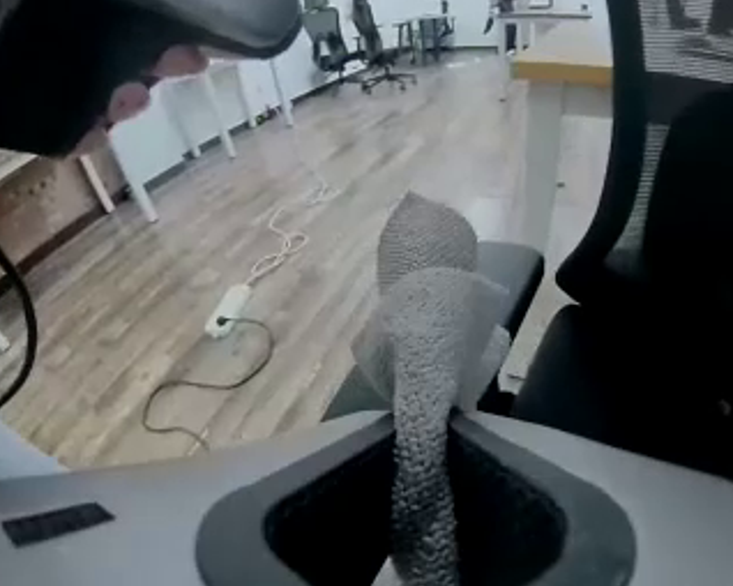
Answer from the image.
Input: Checking: how far is the spot at pixel (418, 77) from the grey knitted cloth at (429, 361), in mm? Leave out the unit.
Output: 4642
Input: Which of the spot at pixel (162, 98) or the grey knitted cloth at (429, 361) is the shorter distance from the camera?
Output: grey knitted cloth at (429, 361)
Input: What's the distance from my viewpoint to the spot at pixel (418, 77), in mm? Leave out the unit.
Output: 3818
Input: quick q: the spot at pixel (240, 158) farther from cam than the spot at pixel (439, 347)?
Output: yes
Input: Find the distance between the spot at pixel (538, 155) and the camera. In mm, please. Leave out the unit.
Output: 434
